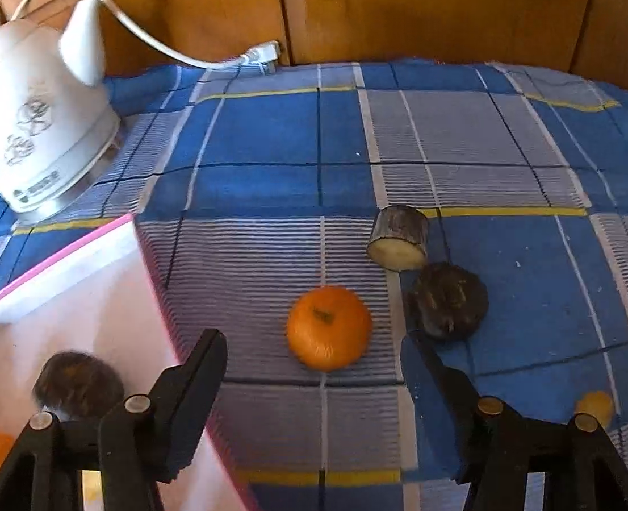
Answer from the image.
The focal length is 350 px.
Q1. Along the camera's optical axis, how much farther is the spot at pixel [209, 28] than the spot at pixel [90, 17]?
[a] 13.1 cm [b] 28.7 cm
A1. [a] 13.1 cm

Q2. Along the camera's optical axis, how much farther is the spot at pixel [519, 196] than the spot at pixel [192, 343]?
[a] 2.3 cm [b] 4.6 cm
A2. [b] 4.6 cm

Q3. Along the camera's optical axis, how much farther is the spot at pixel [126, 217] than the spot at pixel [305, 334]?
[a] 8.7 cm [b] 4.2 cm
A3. [b] 4.2 cm

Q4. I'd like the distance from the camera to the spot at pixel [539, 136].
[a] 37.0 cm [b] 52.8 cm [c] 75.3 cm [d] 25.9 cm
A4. [d] 25.9 cm

